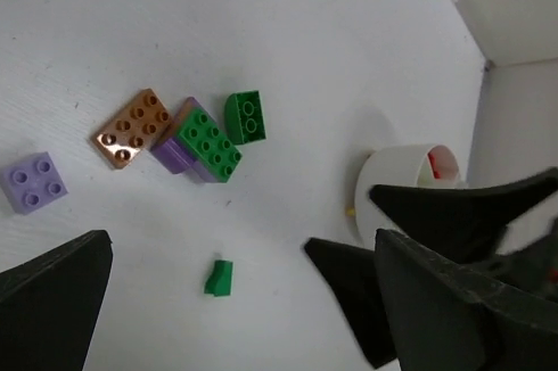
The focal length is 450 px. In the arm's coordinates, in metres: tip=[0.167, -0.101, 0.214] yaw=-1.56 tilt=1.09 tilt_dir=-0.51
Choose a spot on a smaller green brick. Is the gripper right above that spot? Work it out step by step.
Smaller green brick: pixel (243, 110)
Going straight down, the gripper lands at: (35, 214)
Error right in the picture: about 0.174 m
Error up in the picture: about 0.086 m
Picture right, in the arm's axes = (cos(yaw), sin(yaw)) = (cos(-1.56), sin(-1.56)) = (0.011, -1.000)
Picture up, in the arm's axes = (-sin(yaw), cos(yaw)) = (1.000, 0.011)
Move = error right * picture right + error up * picture up = 0.174 * (0.011, -1.000) + 0.086 * (1.000, 0.011) = (0.088, -0.173) m
Target = tip + move = (0.167, -0.101) + (0.088, -0.173) = (0.255, -0.274) m
Distance to move = sqrt(0.088^2 + (-0.173)^2) = 0.194 m
Lined up (within 0.02 m)? 0.194 >= 0.02, so no
